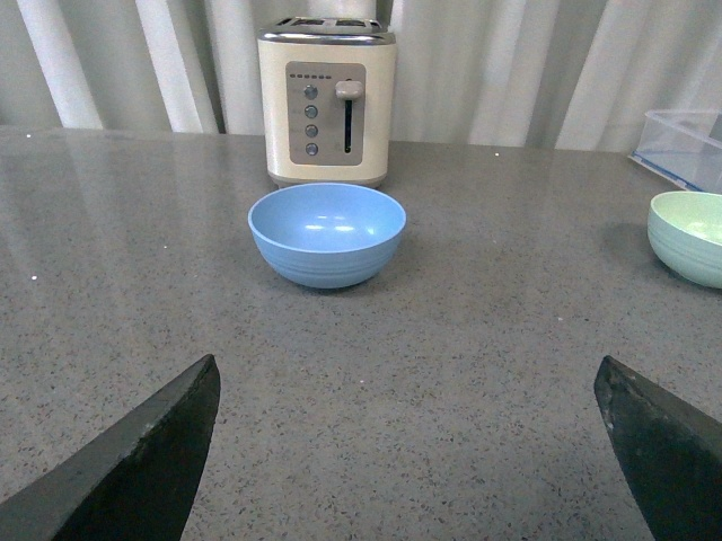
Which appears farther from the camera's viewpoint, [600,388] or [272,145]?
[272,145]

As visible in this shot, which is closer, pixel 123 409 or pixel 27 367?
pixel 123 409

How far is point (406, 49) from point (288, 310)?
51.9 cm

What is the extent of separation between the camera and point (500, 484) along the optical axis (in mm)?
241

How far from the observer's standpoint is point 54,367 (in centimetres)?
30.1

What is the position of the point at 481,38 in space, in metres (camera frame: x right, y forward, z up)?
(0.188, 0.697, 0.372)

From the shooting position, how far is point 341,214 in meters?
0.461

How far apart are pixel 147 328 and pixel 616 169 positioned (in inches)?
27.80

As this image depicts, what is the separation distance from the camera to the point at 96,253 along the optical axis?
0.428m

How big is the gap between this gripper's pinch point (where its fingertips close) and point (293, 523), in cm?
16.0

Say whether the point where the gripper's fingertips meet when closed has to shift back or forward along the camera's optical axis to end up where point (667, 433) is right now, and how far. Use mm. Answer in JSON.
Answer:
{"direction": "back", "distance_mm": 22}

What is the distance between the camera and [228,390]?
290mm

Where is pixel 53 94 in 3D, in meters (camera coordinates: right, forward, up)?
(-0.508, 0.738, 0.303)

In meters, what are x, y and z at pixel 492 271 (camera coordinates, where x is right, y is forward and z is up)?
(0.125, 0.426, 0.006)

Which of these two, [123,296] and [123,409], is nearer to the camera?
[123,409]

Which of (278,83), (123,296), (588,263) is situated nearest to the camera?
(123,296)

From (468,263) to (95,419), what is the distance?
32.9cm

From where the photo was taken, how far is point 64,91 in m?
0.735

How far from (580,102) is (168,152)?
2.177ft

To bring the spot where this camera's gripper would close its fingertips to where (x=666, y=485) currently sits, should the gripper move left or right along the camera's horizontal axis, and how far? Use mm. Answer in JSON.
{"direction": "right", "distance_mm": 46}

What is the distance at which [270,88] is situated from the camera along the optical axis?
493mm

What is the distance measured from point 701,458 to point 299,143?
1.646 feet

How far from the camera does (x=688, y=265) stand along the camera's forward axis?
0.400 m

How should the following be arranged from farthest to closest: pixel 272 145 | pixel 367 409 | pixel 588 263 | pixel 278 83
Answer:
pixel 272 145
pixel 278 83
pixel 588 263
pixel 367 409

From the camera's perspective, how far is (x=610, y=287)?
0.408m

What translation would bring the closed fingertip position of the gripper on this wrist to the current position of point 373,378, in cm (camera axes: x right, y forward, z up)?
(0.0, 20.3, -4.7)

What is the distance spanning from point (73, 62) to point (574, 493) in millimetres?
882
